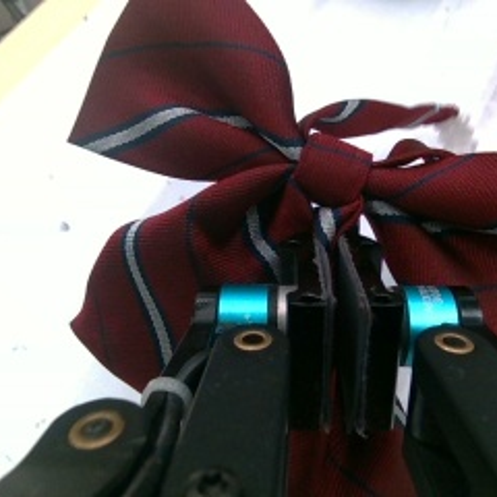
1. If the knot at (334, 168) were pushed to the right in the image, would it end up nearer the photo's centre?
no
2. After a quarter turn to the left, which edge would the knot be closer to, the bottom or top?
top
